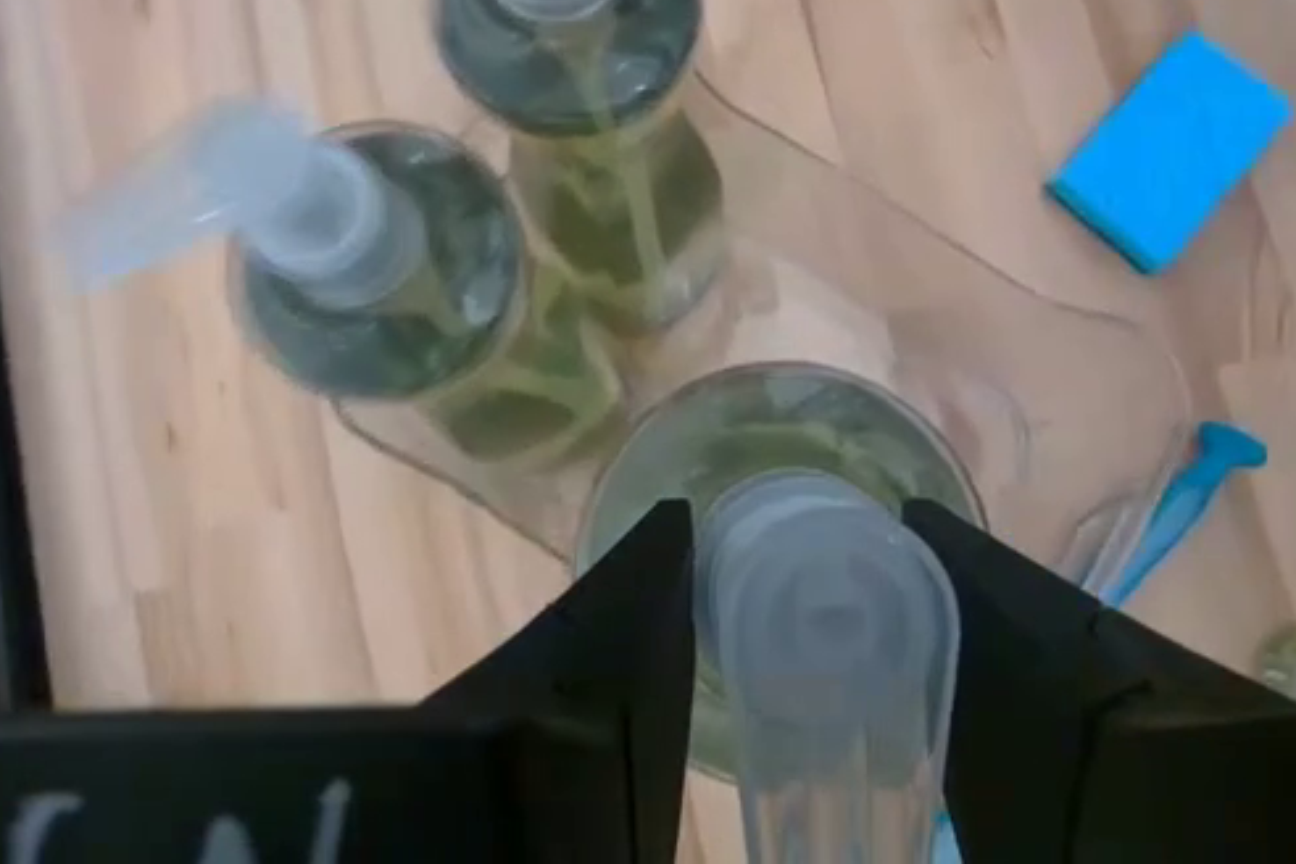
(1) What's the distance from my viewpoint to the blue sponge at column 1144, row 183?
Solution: 38.0 cm.
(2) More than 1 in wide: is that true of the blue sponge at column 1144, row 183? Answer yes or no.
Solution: Yes.
